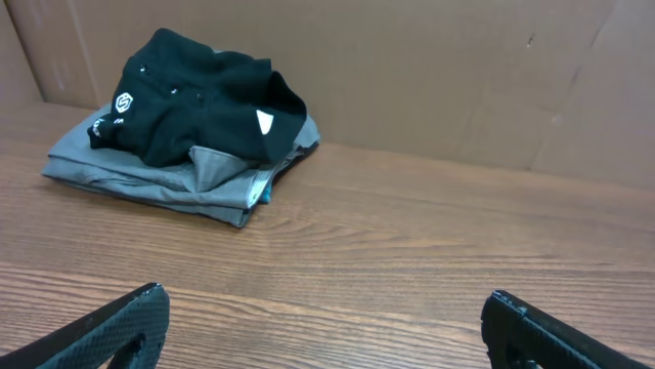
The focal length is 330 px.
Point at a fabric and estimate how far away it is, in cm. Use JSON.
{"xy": [201, 97], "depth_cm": 42.6}
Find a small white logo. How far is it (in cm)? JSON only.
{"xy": [124, 100], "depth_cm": 38.7}
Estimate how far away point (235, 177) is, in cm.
38.7
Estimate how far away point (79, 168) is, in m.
0.368
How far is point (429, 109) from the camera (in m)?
0.578
